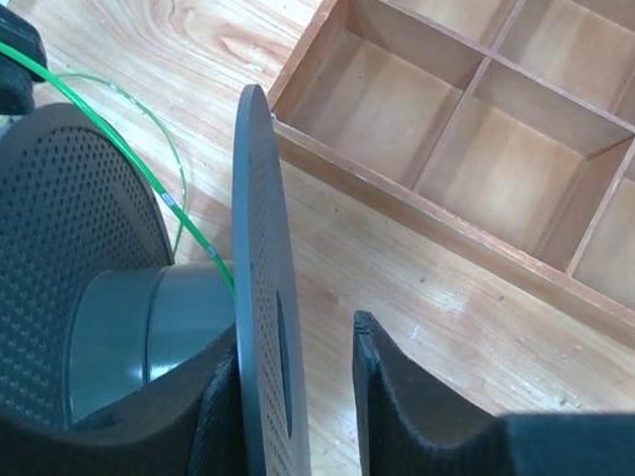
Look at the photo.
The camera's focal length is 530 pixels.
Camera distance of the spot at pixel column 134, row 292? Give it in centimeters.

16.5 centimeters

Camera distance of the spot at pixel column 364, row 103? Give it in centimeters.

31.4 centimeters

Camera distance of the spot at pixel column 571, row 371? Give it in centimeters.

29.4 centimeters

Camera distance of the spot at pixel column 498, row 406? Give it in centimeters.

29.2 centimeters

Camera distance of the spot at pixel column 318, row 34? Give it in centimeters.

27.5 centimeters

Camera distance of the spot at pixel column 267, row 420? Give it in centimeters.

10.6 centimeters

